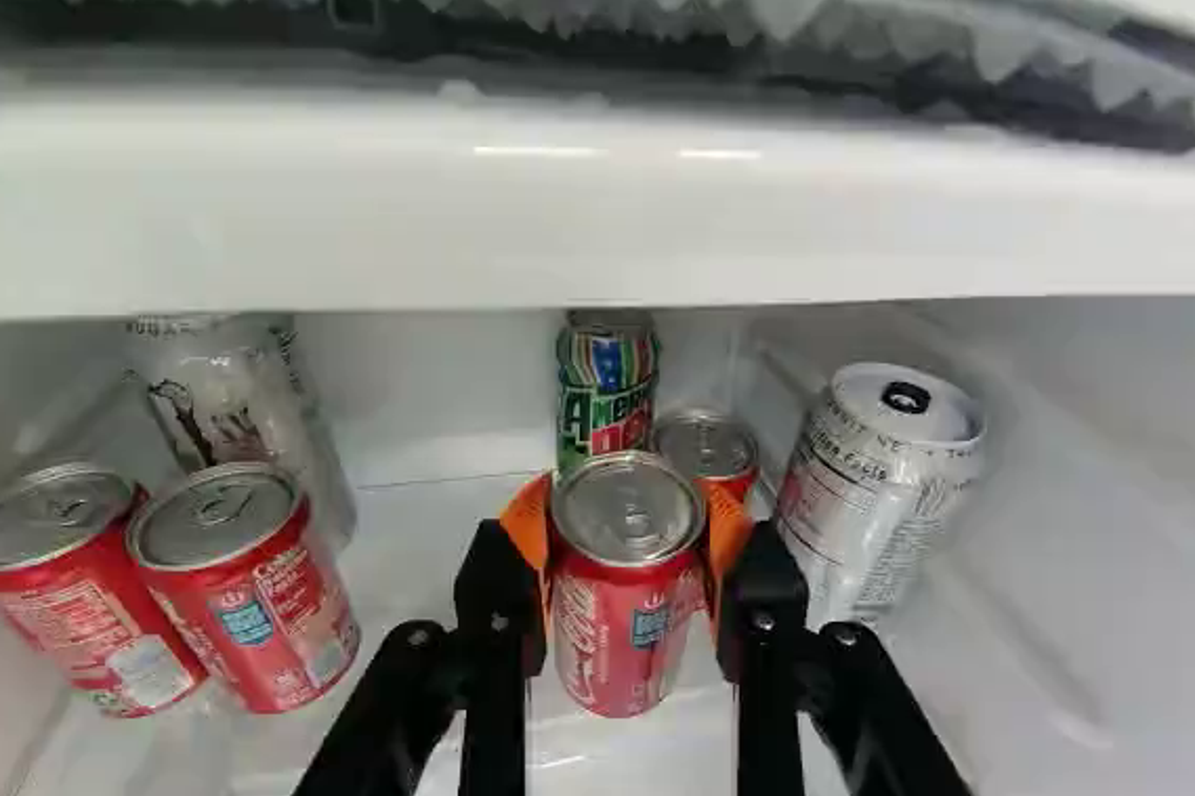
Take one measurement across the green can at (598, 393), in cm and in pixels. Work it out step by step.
Actual size ≈ 6.1 cm
Opposite edges: (557, 393), (654, 393)
Size in pixels = 654 - 557 = 97 px
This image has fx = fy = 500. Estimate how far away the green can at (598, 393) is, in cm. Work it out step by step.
Distance = focal length · actual size / size in pixels = 500 · 6.1 / 97 = 31.4 cm
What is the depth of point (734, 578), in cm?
12.4
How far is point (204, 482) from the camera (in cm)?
19.7
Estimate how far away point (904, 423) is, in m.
0.18
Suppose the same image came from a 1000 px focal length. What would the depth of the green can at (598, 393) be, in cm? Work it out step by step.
Distance = focal length · actual size / size in pixels = 1000 · 6.1 / 97 = 62.9 cm
